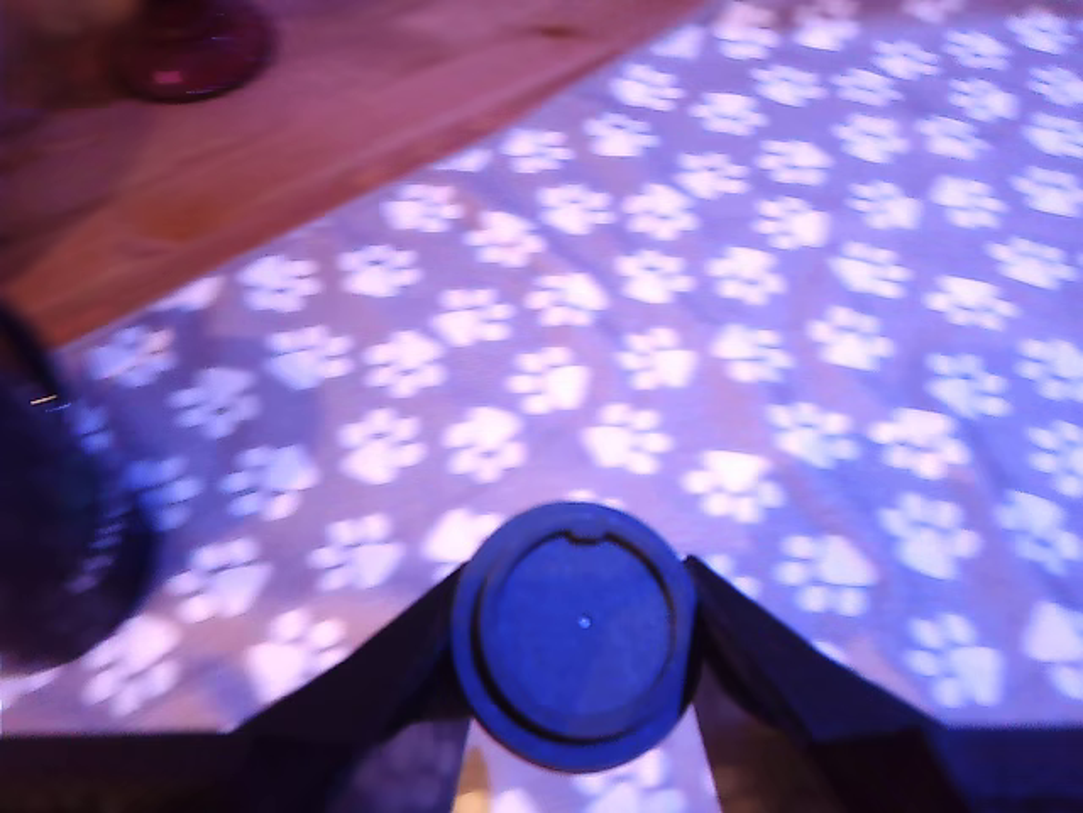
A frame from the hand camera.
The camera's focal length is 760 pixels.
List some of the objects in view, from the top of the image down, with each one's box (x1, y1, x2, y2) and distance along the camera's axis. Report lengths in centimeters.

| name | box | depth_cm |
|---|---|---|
| red glass object | [112, 0, 272, 102] | 40.7 |
| paw print cloth | [0, 0, 1083, 732] | 34.4 |
| black object | [0, 307, 156, 671] | 23.7 |

